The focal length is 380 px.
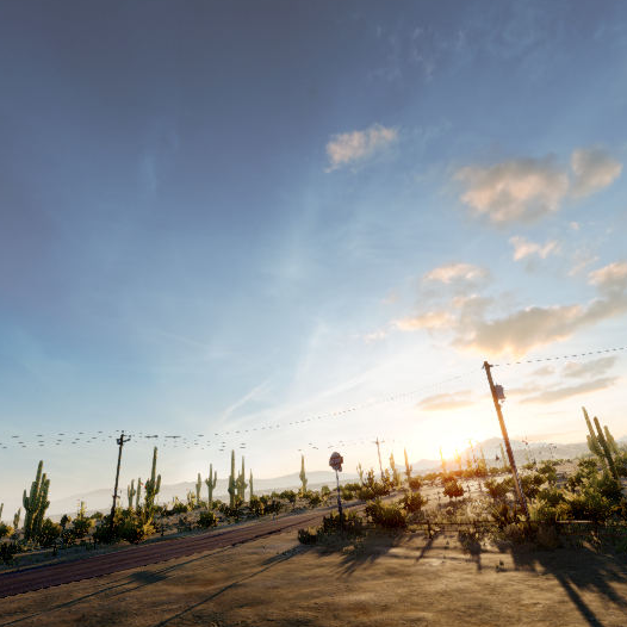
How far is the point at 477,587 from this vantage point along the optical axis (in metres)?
10.7

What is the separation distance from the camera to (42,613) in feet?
40.9

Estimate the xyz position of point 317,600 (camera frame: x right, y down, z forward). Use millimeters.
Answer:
(157, 8481, 10825)

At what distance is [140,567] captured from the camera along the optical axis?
18462 mm

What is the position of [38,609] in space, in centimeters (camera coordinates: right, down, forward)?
(-924, 1014, 1289)

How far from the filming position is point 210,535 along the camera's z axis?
92.5 ft

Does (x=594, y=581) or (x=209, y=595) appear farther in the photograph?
(x=209, y=595)

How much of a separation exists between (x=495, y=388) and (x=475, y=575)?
9.91 meters

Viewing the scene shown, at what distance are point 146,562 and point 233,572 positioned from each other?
6.77 meters

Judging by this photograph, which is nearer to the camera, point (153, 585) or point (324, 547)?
point (153, 585)

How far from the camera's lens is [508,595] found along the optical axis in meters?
9.81

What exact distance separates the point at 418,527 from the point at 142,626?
611 inches

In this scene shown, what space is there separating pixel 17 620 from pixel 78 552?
18.1 metres

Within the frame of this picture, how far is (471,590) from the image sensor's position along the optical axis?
1046 centimetres

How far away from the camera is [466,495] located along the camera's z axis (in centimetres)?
4112

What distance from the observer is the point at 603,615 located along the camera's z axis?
797cm

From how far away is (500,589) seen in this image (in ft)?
34.0

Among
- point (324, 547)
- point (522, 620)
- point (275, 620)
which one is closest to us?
point (522, 620)

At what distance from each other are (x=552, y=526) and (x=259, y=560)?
12.8m

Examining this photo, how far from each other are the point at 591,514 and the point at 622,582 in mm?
9215

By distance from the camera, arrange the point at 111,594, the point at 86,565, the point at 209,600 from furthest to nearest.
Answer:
1. the point at 86,565
2. the point at 111,594
3. the point at 209,600

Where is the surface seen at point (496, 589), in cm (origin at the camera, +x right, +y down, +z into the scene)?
(526, 798, 1038)

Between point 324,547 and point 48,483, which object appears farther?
point 48,483
